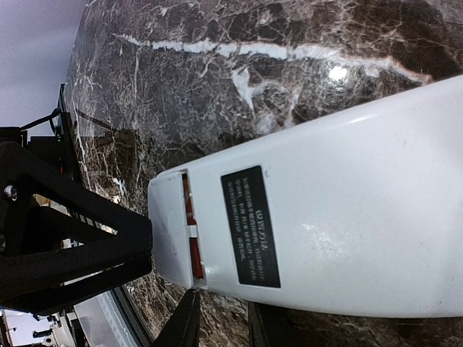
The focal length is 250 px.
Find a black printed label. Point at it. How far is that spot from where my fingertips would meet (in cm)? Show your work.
Where the fingertips would meet: pixel (225, 299), depth ≈ 9.4 cm
Black printed label: pixel (243, 187), depth ≈ 7.6 cm
Forward = object depth − fingertip depth = 7.6 − 9.4 = -1.8 cm
Right of the fingertips ≈ 0.5 cm
Down from the fingertips ≈ -4.8 cm
Distance = √(forward² + right² + down²) = √((-1.8)² + 0.5² + (-4.8)²) = 5.2 cm
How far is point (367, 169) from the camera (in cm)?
5.1
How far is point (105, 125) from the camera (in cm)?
21.2
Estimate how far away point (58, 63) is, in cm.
41.3
